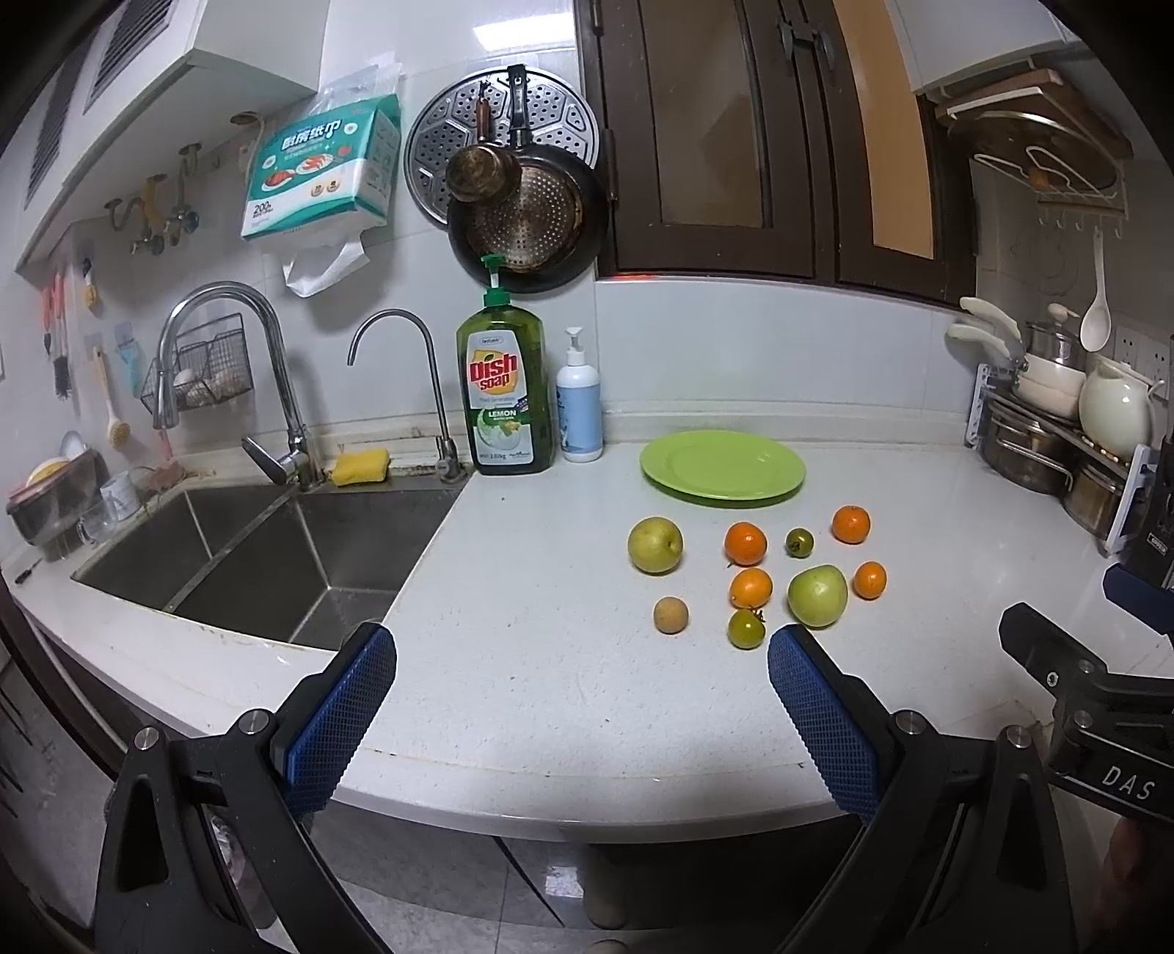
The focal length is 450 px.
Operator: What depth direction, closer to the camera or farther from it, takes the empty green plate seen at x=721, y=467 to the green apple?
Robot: closer
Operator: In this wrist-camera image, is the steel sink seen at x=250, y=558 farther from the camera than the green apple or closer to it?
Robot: farther
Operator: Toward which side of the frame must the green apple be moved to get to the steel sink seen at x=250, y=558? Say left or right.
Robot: left
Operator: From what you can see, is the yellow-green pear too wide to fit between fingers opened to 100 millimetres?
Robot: no
